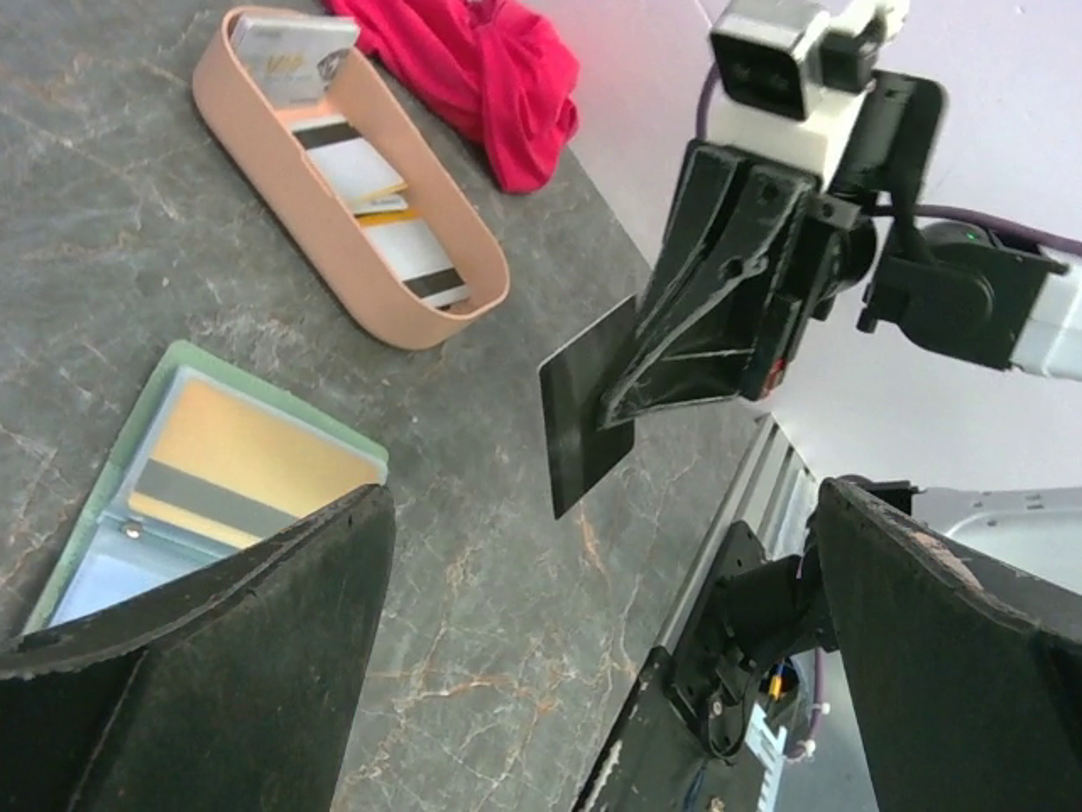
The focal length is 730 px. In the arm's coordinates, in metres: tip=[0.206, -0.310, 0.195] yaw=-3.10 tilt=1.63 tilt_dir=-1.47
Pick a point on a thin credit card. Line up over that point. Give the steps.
Thin credit card: at (587, 449)
Where the gripper would land: (200, 737)
Gap right in the picture ≈ 0.069 m
Gap up in the picture ≈ 0.103 m
Picture right, in the arm's axes = (cos(yaw), sin(yaw)) = (cos(-3.10), sin(-3.10)) = (-0.999, -0.042)
Picture up, in the arm's axes = (-sin(yaw), cos(yaw)) = (0.042, -0.999)
Move = gap right * picture right + gap up * picture up = 0.069 * (-0.999, -0.042) + 0.103 * (0.042, -0.999) = (-0.065, -0.106) m
New position = tip + move = (0.206, -0.310) + (-0.065, -0.106) = (0.141, -0.416) m
Length of the move = sqrt((-0.065)^2 + (-0.106)^2) = 0.124 m
Lined up to begin with (within 0.02 m)? 0.124 >= 0.02, so no
